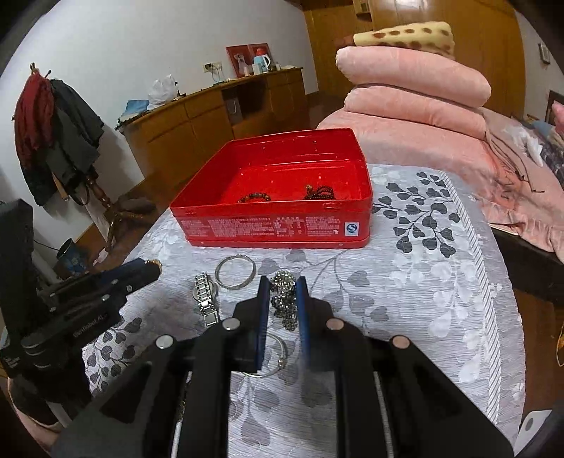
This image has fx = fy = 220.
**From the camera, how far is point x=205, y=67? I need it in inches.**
About 65.1 inches

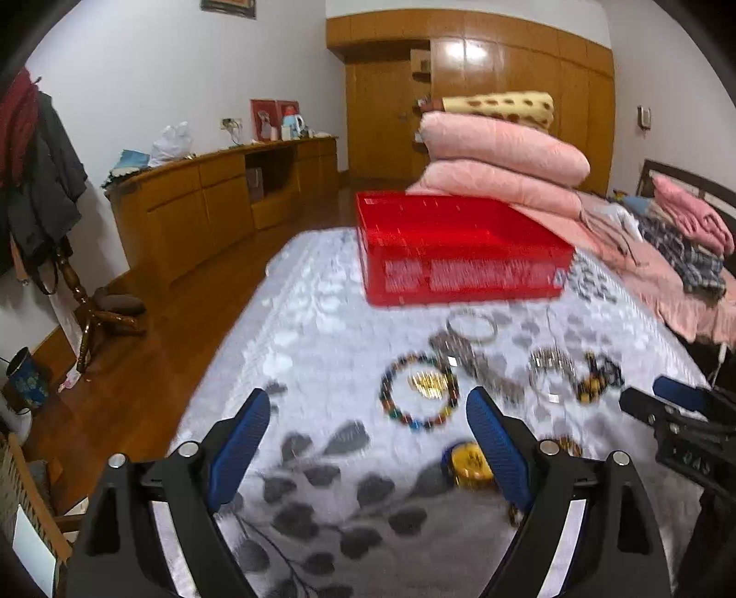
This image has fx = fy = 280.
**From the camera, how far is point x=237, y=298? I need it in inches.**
About 47.8 inches

